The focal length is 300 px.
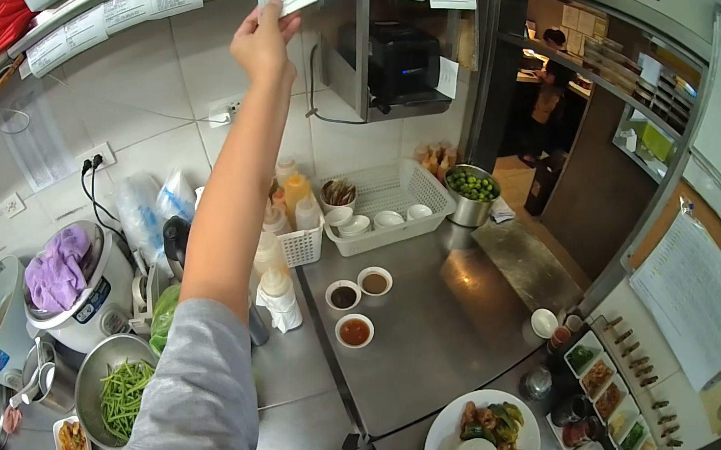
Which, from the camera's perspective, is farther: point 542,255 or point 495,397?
point 542,255

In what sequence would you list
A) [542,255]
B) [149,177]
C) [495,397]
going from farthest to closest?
[542,255]
[149,177]
[495,397]

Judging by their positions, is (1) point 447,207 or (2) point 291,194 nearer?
(2) point 291,194

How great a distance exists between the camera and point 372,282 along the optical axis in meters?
0.753

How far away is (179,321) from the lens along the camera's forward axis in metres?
0.222

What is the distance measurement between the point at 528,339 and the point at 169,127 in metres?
1.078

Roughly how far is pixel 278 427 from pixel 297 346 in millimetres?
202

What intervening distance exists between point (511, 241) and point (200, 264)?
0.891 metres

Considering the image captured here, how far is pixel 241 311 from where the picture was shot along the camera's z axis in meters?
0.289

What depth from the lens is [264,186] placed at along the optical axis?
30.1 cm

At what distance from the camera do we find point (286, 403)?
0.545 m

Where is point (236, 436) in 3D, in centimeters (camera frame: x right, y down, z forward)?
(-9.2, 16.2, 17.5)

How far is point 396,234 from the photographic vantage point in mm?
843

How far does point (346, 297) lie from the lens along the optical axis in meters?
0.728

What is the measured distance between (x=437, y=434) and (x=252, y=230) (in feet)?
1.666

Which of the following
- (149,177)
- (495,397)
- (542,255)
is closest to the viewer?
(495,397)

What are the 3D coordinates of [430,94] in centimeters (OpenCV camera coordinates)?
(14.5, -26.3, 56.0)

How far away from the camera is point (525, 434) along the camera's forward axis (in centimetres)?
45.0

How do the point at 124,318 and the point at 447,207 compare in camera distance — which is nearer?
the point at 124,318

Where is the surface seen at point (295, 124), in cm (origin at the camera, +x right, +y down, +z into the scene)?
(-17.6, -28.1, 79.2)

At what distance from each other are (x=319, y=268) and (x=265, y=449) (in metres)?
0.507

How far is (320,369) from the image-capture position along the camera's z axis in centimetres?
60.7

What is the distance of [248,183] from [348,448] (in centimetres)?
29.5
